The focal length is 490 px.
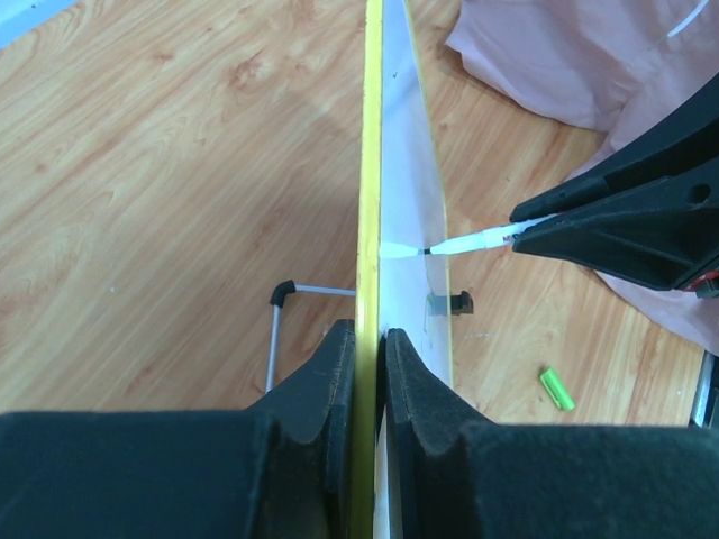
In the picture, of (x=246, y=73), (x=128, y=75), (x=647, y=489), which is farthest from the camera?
(x=246, y=73)

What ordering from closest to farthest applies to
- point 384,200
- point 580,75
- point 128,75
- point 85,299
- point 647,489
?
point 647,489 → point 384,200 → point 85,299 → point 128,75 → point 580,75

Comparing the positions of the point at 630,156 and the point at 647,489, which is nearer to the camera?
the point at 647,489

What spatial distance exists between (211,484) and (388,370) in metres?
0.080

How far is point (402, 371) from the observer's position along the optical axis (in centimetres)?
10.1

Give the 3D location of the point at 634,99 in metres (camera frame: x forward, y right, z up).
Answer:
(0.517, 0.299, 0.185)

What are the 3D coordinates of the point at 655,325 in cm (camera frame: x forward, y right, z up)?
(49.9, 31.3, -5.9)

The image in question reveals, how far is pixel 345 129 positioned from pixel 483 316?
0.222 m

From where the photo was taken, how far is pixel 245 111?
0.448 metres

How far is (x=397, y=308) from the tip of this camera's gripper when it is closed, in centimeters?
1.5

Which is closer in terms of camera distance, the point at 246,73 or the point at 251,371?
the point at 251,371

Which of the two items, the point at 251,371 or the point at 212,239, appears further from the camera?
the point at 212,239

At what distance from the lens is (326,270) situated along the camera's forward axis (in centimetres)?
41.5

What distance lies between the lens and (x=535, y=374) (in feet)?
1.436

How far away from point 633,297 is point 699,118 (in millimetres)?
344

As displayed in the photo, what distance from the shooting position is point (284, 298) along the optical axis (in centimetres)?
39.2

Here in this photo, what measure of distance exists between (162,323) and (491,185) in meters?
0.341

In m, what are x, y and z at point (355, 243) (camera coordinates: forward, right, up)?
(0.432, -0.003, 0.023)

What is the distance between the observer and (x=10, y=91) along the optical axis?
391mm

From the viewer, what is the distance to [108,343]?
1.140 feet

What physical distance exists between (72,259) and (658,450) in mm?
402

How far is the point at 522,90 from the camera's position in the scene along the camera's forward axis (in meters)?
0.548

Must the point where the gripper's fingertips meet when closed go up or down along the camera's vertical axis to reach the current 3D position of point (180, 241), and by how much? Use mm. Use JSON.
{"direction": "up", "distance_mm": 42}

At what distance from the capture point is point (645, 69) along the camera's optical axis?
49.4 centimetres

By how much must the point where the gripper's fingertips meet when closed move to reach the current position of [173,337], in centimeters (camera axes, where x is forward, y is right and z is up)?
(21.2, -14.0, -3.0)

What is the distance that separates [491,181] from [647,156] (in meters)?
0.299

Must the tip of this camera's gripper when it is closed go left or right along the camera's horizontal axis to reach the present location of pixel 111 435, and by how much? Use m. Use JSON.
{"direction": "left", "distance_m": 0.021}
